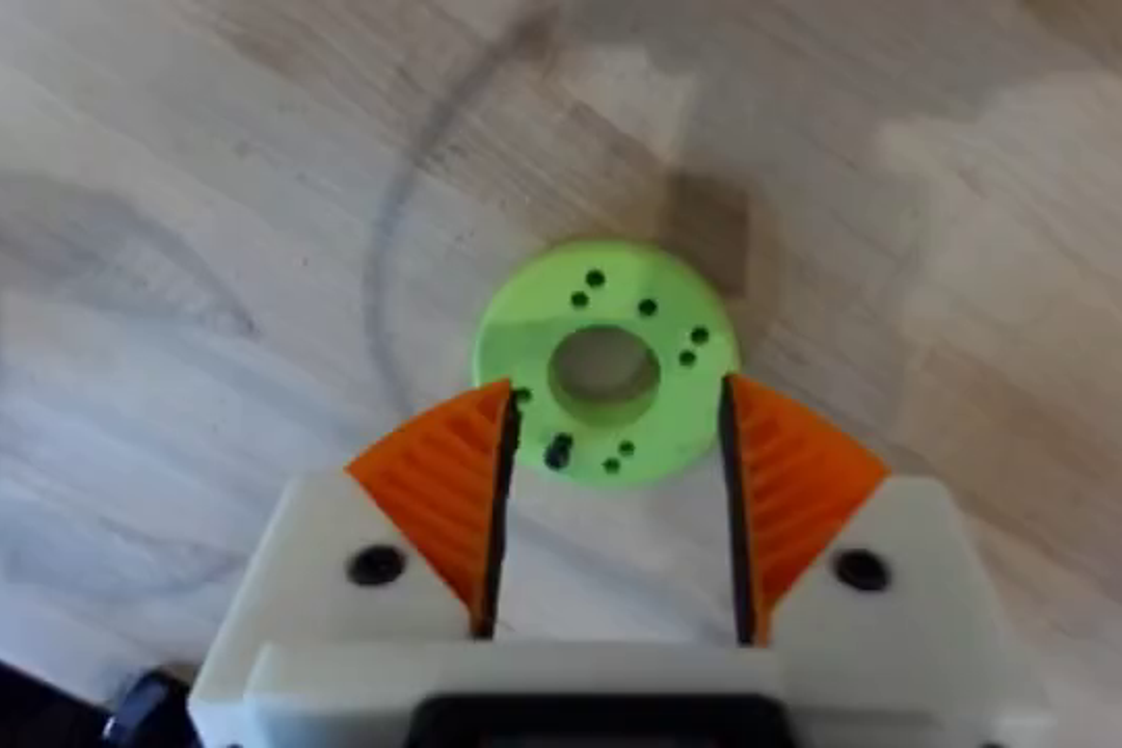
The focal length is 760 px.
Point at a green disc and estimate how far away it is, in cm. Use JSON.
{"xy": [603, 300], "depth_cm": 23.8}
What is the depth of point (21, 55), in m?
0.24
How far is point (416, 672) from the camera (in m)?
0.11
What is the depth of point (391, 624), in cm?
12.5
